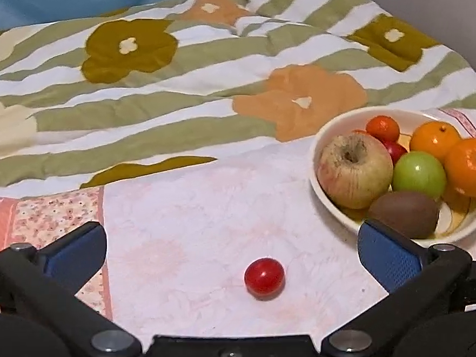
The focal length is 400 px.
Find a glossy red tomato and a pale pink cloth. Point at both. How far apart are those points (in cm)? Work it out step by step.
Glossy red tomato: at (264, 276), depth ~ 31.9 cm
Pale pink cloth: at (185, 217), depth ~ 40.3 cm
Difference in the image plane ~ 8.2 cm
Depth difference = 40.3 - 31.9 = 8.4 cm
Total distance = sqrt(difference in the image plane**2 + depth difference**2) = sqrt(8.2**2 + 8.4**2) = 11.7 cm
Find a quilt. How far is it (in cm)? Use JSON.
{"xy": [131, 93], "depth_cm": 89.8}
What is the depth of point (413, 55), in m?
0.923
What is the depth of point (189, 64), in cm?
93.5
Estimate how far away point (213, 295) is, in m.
0.332
